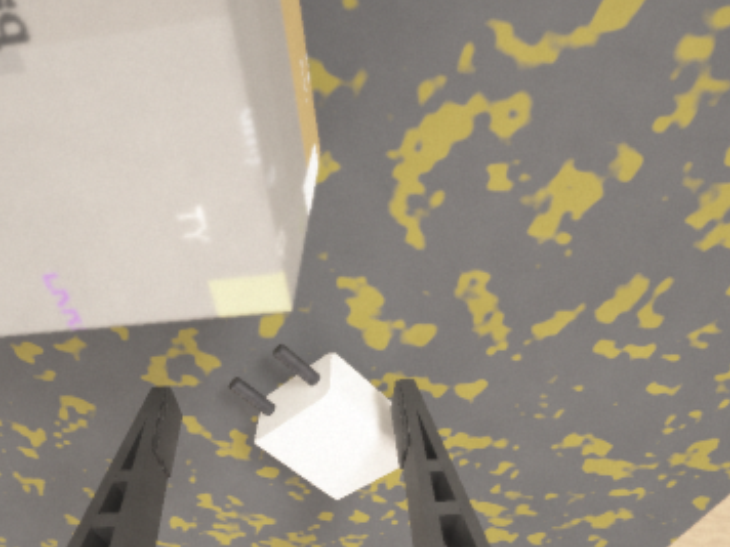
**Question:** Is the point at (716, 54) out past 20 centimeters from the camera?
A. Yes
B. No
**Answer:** B.

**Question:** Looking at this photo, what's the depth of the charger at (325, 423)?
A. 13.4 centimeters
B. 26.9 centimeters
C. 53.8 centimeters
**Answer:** A.

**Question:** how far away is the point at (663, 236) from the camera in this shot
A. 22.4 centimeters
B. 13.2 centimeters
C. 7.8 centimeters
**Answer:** B.

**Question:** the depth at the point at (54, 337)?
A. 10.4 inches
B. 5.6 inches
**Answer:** B.

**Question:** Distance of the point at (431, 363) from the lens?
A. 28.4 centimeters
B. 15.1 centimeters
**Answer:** B.

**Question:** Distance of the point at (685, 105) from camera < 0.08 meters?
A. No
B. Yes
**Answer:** A.

